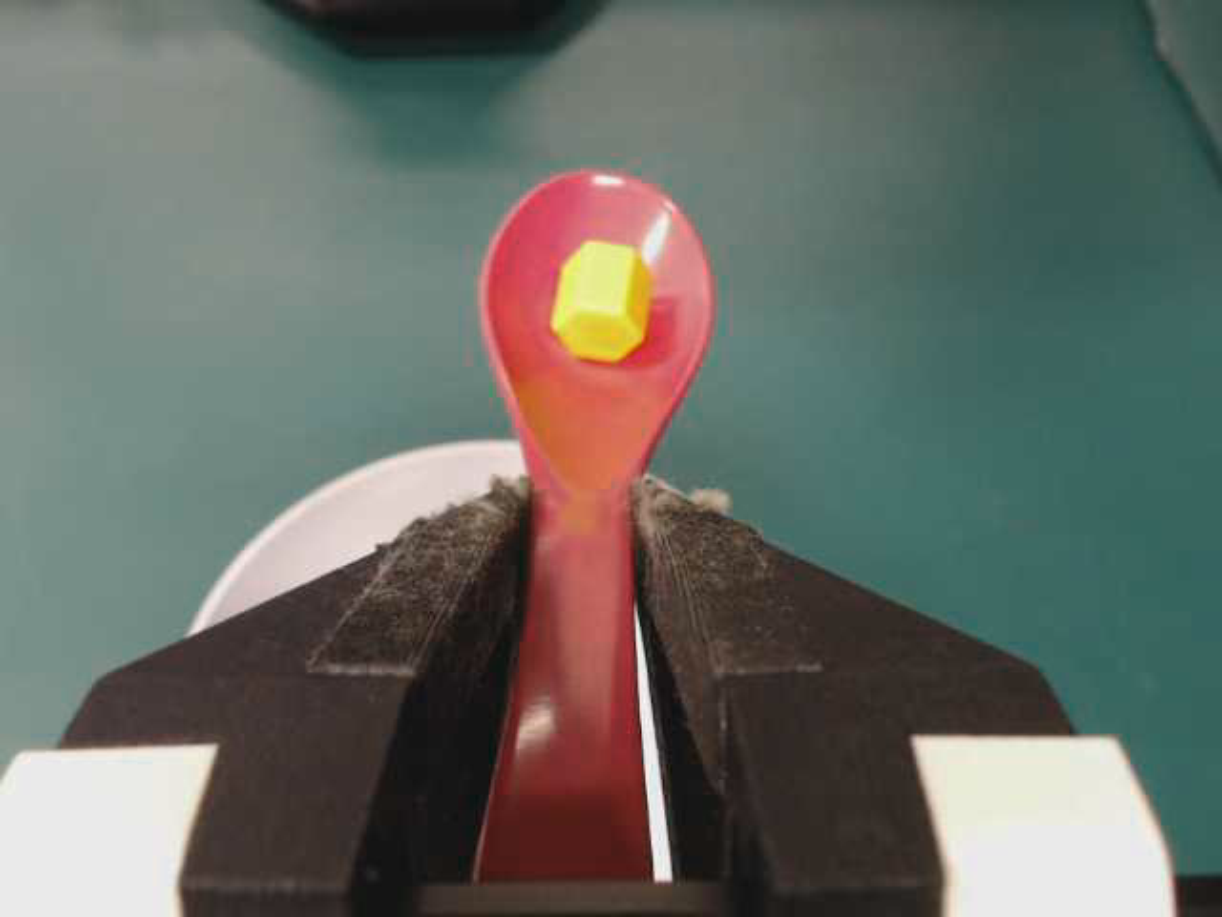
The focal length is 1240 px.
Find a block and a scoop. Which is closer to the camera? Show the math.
Block: at (600, 314), depth ≈ 17.9 cm
Scoop: at (583, 673), depth ≈ 13.1 cm
Depths: 13.1 < 17.9
Answer: scoop
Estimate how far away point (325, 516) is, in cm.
34.5
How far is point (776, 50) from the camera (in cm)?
60.6
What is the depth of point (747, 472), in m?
0.44
